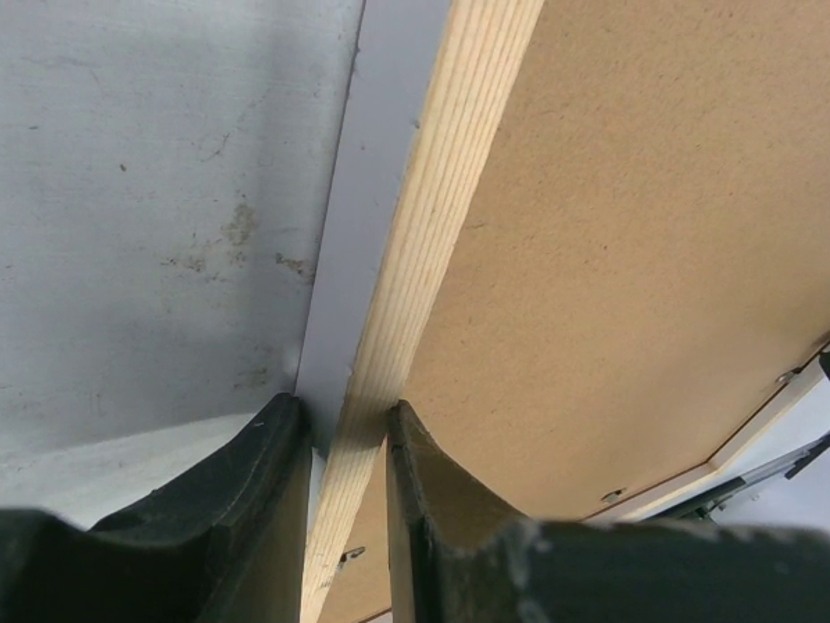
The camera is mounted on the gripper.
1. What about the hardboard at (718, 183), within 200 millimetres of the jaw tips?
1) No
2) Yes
2
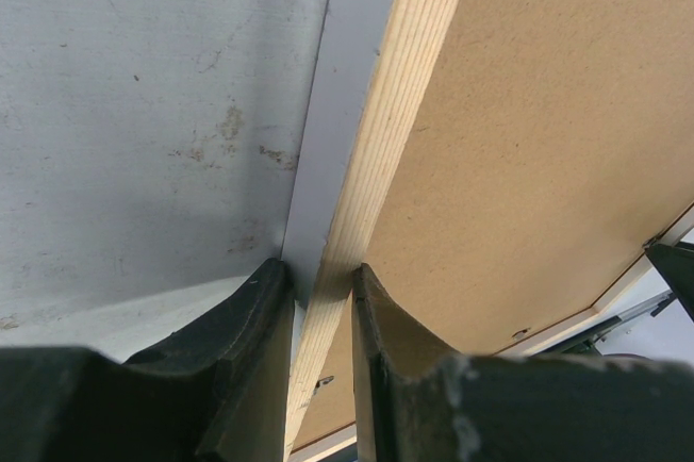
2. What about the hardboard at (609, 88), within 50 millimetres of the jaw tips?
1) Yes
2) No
2
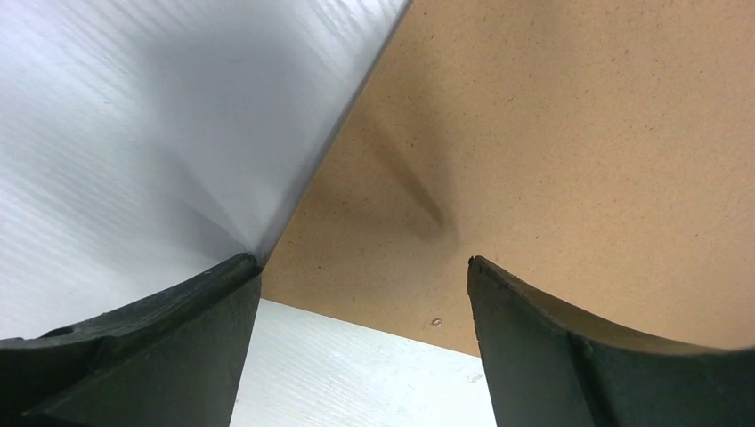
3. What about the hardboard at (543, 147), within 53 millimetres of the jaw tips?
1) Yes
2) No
2
